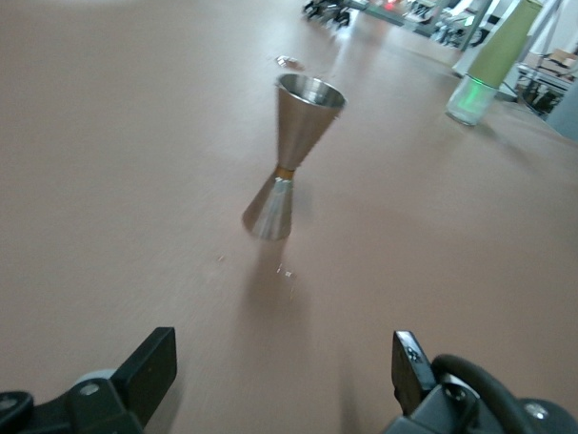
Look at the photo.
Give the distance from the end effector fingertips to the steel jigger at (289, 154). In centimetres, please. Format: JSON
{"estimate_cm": 13.5}
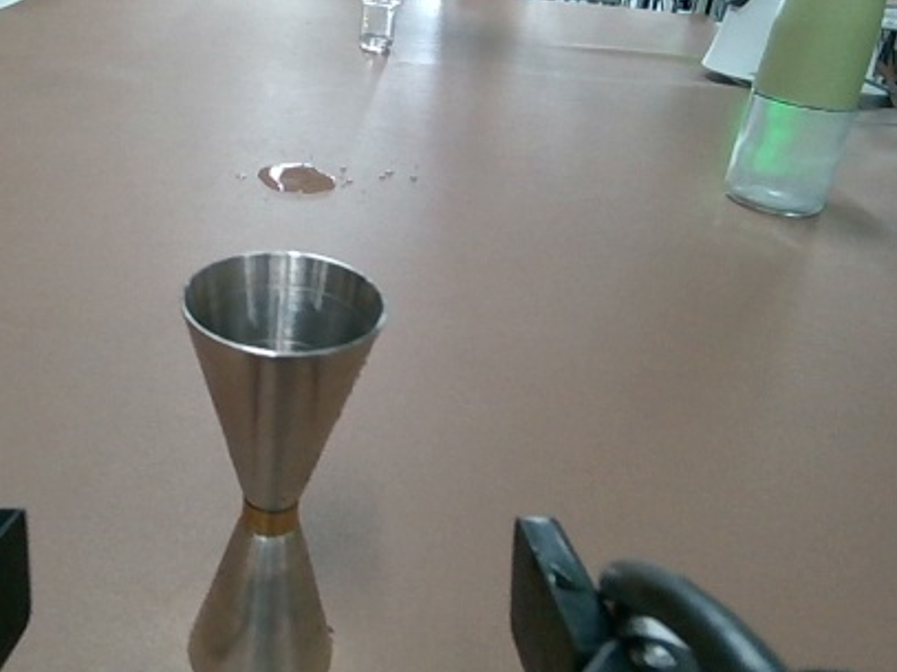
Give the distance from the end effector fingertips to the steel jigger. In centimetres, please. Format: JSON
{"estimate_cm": 4.4}
